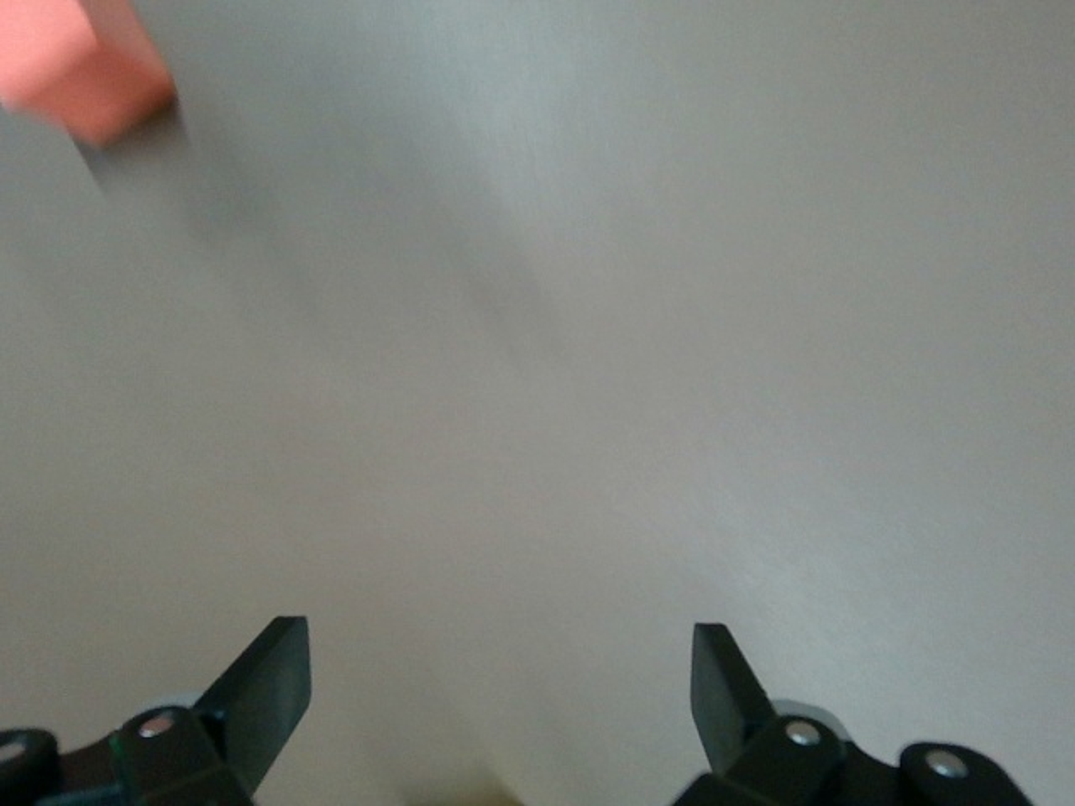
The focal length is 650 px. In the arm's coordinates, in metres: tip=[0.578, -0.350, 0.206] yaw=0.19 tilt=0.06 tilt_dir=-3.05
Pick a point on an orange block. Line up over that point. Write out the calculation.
Orange block: pixel (84, 68)
Going straight down, the gripper lands at: (548, 488)
Gap right in the picture ≈ -0.222 m
Gap up in the picture ≈ 0.221 m
Picture right, in the arm's axes = (cos(yaw), sin(yaw)) = (cos(0.19), sin(0.19)) = (0.982, 0.189)
Picture up, in the arm's axes = (-sin(yaw), cos(yaw)) = (-0.189, 0.982)
Move = gap right × picture right + gap up × picture up = -0.222 × (0.982, 0.189) + 0.221 × (-0.189, 0.982) = (-0.260, 0.175) m
Goal = tip + move = (0.578, -0.350) + (-0.260, 0.175) = (0.318, -0.175) m
Distance to move = √((-0.260)² + 0.175²) = 0.313 m
Lined up before the move (within 0.02 m)? 0.313 ≥ 0.02, so no
